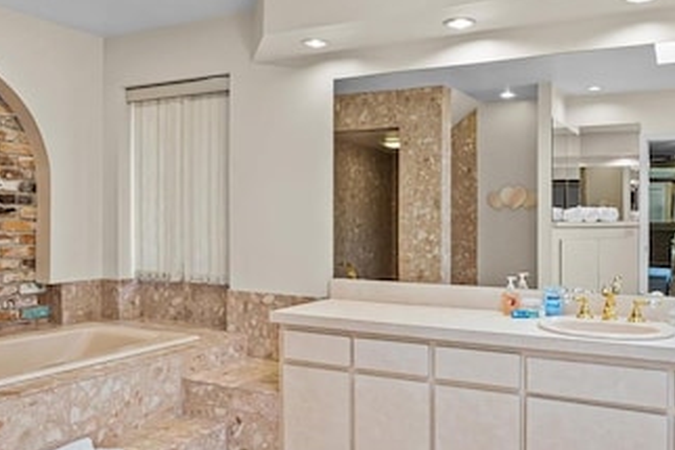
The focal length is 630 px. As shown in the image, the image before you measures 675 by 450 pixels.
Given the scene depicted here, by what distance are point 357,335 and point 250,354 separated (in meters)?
1.25

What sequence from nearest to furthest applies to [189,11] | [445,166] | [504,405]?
[504,405]
[445,166]
[189,11]

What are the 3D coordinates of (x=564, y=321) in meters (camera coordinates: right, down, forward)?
(1.02, 0.43, 2.73)

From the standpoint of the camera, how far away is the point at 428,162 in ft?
10.7

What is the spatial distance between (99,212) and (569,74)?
3.30m

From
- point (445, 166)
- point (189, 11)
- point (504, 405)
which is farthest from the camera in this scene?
point (189, 11)

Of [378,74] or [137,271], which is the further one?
[137,271]

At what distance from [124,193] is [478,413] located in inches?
119

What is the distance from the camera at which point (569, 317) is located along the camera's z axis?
2905mm

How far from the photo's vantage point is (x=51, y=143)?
14.1 feet

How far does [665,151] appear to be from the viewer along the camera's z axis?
107 inches

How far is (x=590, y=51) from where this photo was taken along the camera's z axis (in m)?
2.82

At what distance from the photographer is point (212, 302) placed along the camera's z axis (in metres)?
4.36

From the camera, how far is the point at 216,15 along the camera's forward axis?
13.2ft

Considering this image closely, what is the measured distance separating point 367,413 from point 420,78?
1.72 meters

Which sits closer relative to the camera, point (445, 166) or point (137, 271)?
point (445, 166)

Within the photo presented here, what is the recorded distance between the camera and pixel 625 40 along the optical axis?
108 inches

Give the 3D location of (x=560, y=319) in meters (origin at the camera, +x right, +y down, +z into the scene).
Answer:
(1.02, 0.43, 2.79)

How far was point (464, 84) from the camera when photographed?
3174 mm

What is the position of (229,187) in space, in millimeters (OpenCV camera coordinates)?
(-673, -240, 4123)

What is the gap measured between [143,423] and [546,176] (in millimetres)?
2430

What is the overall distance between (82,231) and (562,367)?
3364mm
